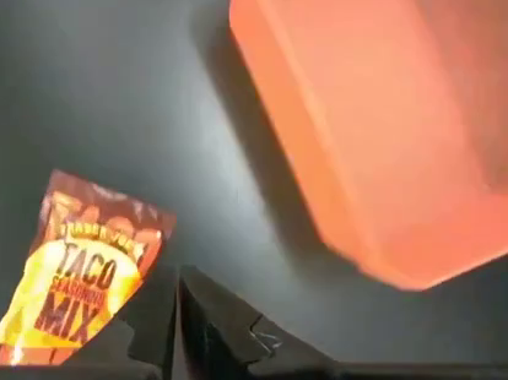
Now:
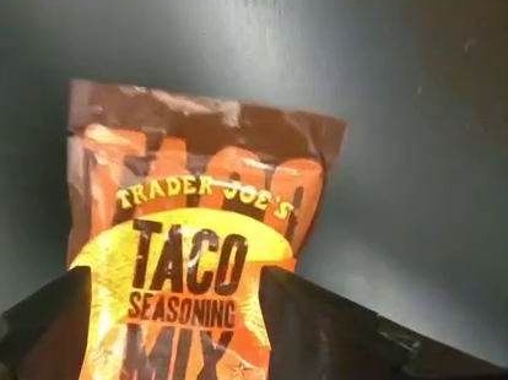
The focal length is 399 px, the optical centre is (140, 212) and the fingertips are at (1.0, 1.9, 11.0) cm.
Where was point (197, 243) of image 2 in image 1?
[93, 259]
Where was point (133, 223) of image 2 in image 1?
[64, 241]
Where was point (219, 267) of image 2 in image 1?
[101, 274]
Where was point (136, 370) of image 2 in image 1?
[46, 318]
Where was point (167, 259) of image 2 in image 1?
[76, 263]
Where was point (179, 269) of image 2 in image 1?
[81, 269]
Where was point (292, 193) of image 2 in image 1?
[144, 244]
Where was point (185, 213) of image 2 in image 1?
[91, 243]
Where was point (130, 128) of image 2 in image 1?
[75, 197]
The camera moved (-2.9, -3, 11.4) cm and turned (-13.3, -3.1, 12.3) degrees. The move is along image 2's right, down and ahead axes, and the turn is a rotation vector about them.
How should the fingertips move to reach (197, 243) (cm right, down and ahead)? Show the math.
Match in image 1: (93, 259)
Lens distortion: small
Corrected for the turn = (93, 259) rotated by (13.3, 3.1, -12.3) degrees = (116, 173)
Shift in x = 116 - 197 = -81 px
Pixels from centre = 116 - 140 = -24 px
Depth = (focal length · move right - pixels from centre · move ahead) / shift = (399 · (-2.9) - (-24) · 11.4) / (-81) = (-1157.1 - (-273.6)) / (-81) = -883.5 / (-81) = 10.9 cm
Right of the camera = (x - centre x) · depth / focal length = (197 - 140) · 10.9 / 399 = 1.6 cm
Down from the camera = (y - centre y) · depth / focal length = (243 - 212) · 10.9 / 399 = 0.8 cm
Offset = (right, down, depth) - fingertips = (1.6, 0.8, 10.9) - (1.0, 1.9, 11.0) = (0.6, -1.1, -0.1) cm
Between the fingers? yes
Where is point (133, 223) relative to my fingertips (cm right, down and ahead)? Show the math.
Match in image 1: (64, 241)
Lens distortion: small
Corrected for the turn = (64, 241) rotated by (13.3, 3.1, -12.3) degrees = (84, 162)
Shift in y = 162 - 223 = -61 px
Pixels from centre = 162 - 212 = -50 px
Depth = (focal length · move down - pixels from centre · move ahead) / shift = (399 · (-3) - (-50) · 11.4) / (-61) = (-1197 - (-570)) / (-61) = -627 / (-61) = 10.3 cm
Right of the camera = (x - centre x) · depth / focal length = (133 - 140) · 10.3 / 399 = -0.2 cm
Down from the camera = (y - centre y) · depth / focal length = (223 - 212) · 10.3 / 399 = 0.3 cm
Offset = (right, down, depth) - fingertips = (-0.2, 0.3, 10.3) - (1.0, 1.9, 11.0) = (-1.2, -1.6, -0.7) cm
Between the fingers? maybe
